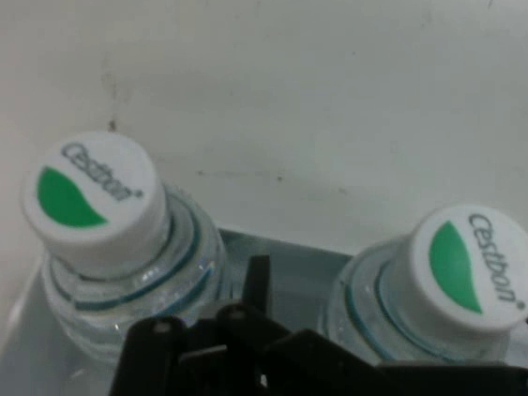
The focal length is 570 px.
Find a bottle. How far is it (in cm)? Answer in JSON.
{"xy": [136, 252], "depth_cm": 13.9}
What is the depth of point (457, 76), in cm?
38.4
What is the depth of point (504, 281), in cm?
12.7
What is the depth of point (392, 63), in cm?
38.7
